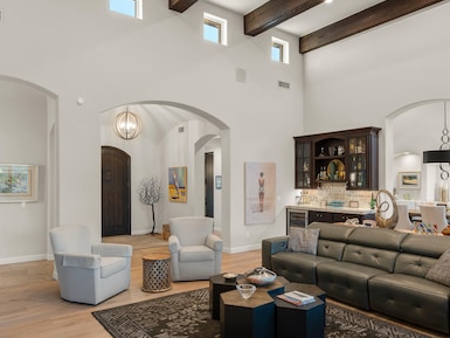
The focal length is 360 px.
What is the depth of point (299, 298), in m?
3.21
